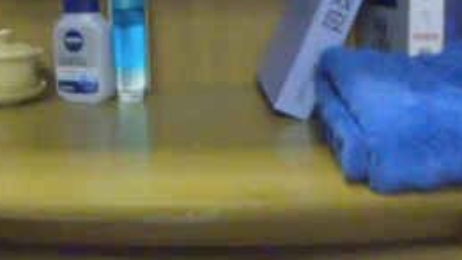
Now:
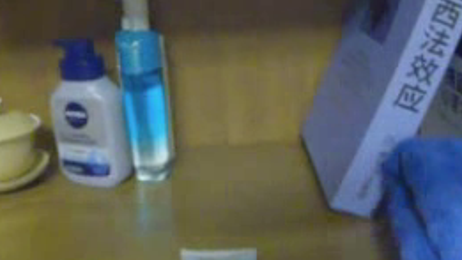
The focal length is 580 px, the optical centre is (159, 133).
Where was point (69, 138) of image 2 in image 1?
[66, 61]
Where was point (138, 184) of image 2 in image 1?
[120, 103]
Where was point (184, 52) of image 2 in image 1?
[163, 5]
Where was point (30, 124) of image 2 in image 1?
[34, 51]
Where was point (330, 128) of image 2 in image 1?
[276, 60]
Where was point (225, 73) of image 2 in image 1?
[195, 24]
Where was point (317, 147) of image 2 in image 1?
[267, 79]
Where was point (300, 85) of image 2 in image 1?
[255, 37]
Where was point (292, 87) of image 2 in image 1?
[249, 38]
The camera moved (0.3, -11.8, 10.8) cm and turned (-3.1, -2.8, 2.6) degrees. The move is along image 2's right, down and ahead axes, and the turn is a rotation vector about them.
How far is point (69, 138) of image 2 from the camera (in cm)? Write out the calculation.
In image 1: (66, 61)
Lens distortion: too large to triangulate
Depth ≈ 49.5 cm
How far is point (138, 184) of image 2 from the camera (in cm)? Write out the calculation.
In image 1: (120, 103)
Lens distortion: too large to triangulate
Depth ≈ 50.1 cm
